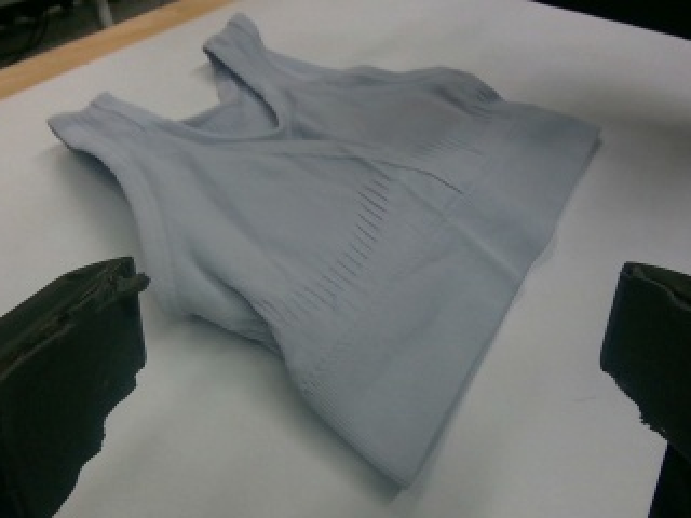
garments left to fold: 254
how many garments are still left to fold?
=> there are 254 garments left to fold.
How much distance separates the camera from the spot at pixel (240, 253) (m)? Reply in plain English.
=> Somewhere near 0.226 m.
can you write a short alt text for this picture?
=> a light blue-grey sleeveless crop top lies on a white surface between two dark gripper fingers.
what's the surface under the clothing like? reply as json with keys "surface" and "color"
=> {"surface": "flat tabletop", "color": "white"}
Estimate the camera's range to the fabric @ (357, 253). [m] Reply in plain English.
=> I'd estimate 0.242 m.
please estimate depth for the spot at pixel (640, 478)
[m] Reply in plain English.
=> 0.199 m, roughly.
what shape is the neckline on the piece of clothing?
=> it's a rounded scoop shape between two wide straps.
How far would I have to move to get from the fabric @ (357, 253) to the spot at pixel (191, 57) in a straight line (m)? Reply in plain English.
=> I get 0.309 m.
